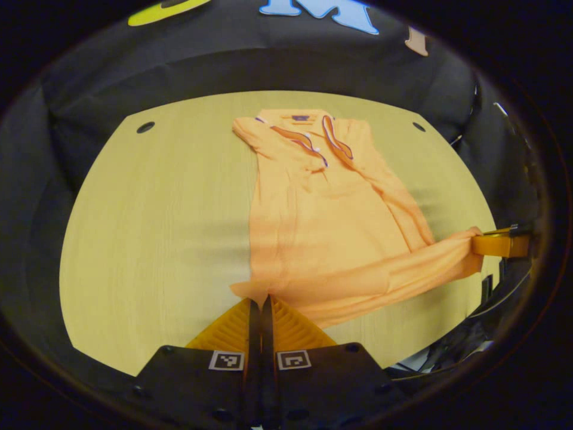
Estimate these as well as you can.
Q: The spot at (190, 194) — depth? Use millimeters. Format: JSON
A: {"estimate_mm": 255}
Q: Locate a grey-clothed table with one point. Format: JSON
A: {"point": null}
